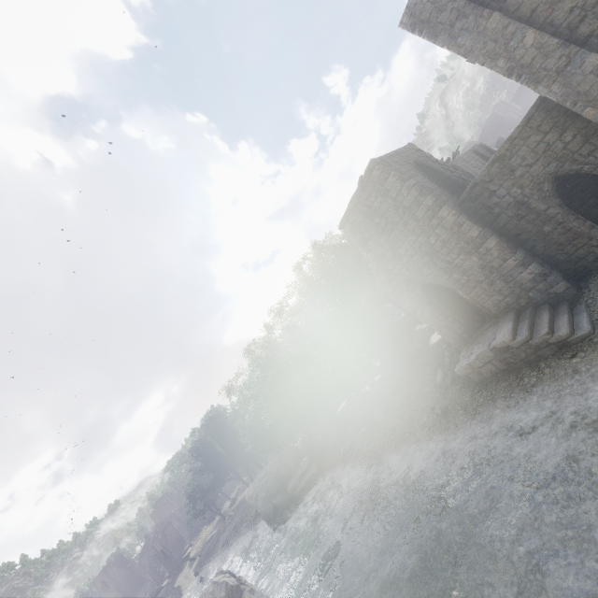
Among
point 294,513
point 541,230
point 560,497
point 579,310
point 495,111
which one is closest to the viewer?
point 560,497

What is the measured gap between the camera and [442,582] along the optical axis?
10062mm

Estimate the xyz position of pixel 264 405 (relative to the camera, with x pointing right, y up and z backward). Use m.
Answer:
(-4.01, -12.46, -35.12)

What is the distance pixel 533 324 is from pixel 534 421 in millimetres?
4146

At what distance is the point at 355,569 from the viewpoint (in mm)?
14586

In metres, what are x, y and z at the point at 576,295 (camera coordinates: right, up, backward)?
(11.75, 0.14, -12.64)

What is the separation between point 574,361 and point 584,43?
10595mm

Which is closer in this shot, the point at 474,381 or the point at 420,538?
the point at 420,538

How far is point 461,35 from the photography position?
35.3 feet

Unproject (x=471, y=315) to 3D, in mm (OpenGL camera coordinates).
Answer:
(9793, -929, -16984)

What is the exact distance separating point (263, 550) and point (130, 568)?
7562 cm

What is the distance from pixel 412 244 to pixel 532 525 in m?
11.8

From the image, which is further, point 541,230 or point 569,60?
point 541,230

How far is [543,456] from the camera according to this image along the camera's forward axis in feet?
32.7

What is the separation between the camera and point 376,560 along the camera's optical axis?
540 inches

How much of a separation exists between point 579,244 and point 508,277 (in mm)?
2798

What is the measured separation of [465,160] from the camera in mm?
28141

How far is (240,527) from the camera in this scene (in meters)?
36.5

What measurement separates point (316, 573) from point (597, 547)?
1583 centimetres

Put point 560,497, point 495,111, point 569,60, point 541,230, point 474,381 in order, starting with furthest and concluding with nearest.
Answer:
point 495,111 → point 474,381 → point 541,230 → point 569,60 → point 560,497

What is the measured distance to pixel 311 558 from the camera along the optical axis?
1950 centimetres

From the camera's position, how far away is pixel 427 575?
10.8 meters

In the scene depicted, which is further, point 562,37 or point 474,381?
point 474,381
